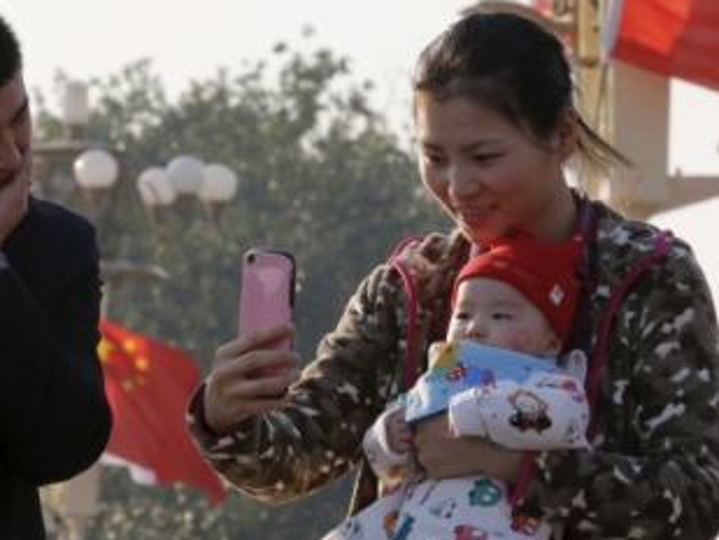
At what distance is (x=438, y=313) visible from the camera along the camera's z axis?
467cm

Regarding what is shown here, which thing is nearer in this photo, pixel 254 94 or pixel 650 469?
pixel 650 469

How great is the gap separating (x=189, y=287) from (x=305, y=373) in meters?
50.3

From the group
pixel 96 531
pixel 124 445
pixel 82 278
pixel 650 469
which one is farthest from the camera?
pixel 96 531

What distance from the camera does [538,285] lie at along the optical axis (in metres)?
4.46

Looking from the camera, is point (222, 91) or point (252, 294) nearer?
point (252, 294)

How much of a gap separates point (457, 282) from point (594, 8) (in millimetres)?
10577

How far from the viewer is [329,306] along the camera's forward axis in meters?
55.0

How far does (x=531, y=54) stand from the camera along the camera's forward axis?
460cm

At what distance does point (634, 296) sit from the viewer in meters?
4.53

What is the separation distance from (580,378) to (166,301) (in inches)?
1990

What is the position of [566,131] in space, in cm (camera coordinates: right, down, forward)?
(31, -20, 464)

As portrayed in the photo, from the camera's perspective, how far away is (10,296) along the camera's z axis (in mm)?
4871

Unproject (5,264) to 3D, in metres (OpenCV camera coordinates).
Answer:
(-0.56, -0.01, 4.93)

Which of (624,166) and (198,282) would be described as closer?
(624,166)

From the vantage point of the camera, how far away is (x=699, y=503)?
438 cm

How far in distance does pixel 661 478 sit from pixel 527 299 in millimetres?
326

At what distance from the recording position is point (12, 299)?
16.0ft

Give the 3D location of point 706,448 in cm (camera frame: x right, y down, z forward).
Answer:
(49, 25, 444)

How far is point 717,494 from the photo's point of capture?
14.5 ft

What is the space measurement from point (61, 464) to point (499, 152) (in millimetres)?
901

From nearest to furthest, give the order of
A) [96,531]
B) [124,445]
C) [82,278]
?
[82,278] → [124,445] → [96,531]

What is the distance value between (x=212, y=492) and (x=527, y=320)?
3081 centimetres
